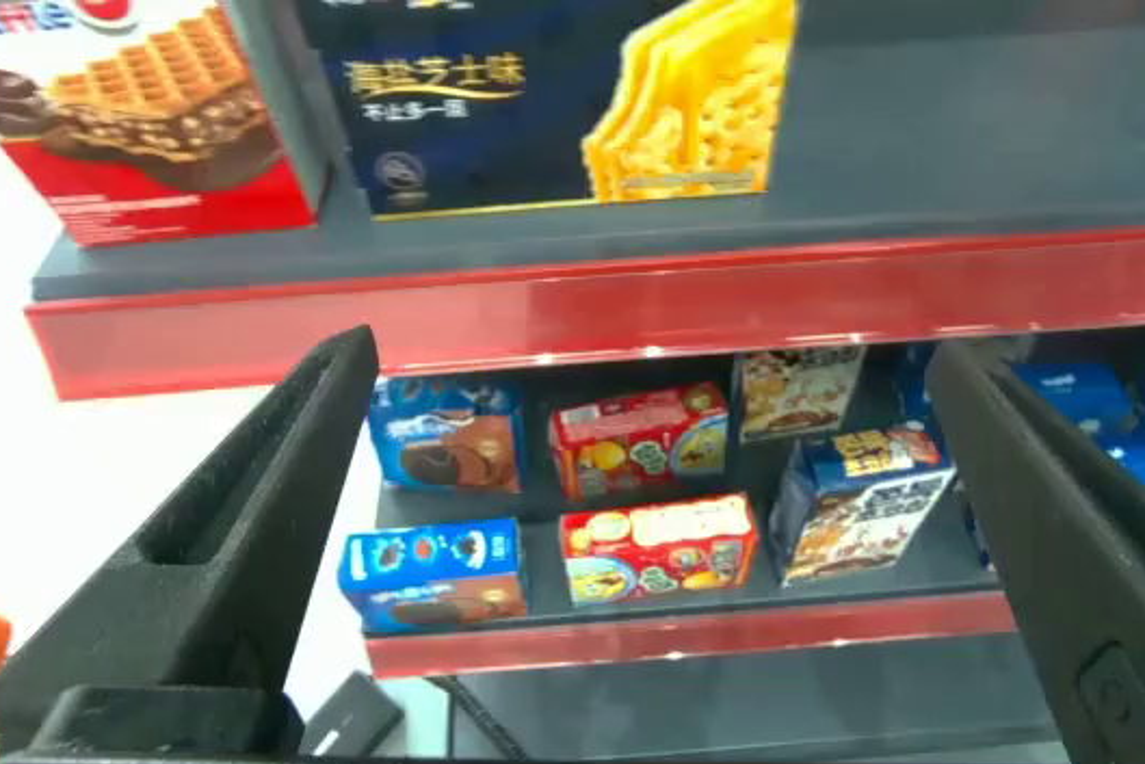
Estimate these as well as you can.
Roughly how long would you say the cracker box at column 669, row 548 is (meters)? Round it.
0.16 meters.
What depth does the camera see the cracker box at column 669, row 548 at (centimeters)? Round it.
58 centimeters.
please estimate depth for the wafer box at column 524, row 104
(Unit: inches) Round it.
10 inches.
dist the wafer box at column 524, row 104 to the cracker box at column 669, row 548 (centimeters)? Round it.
41 centimeters.
